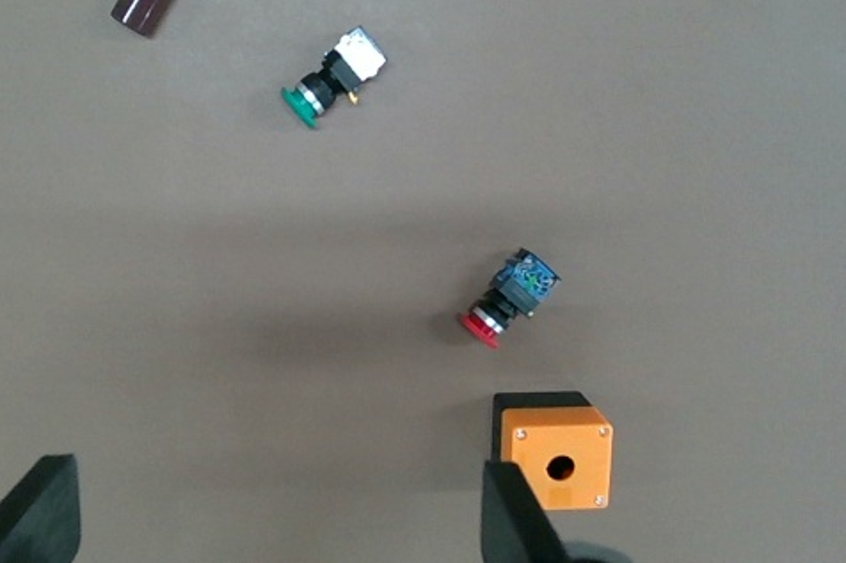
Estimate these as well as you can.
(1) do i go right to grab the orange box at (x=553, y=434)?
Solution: Yes
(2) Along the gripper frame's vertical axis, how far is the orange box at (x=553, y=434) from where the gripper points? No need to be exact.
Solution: 6in down
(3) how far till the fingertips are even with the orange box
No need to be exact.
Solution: 13in
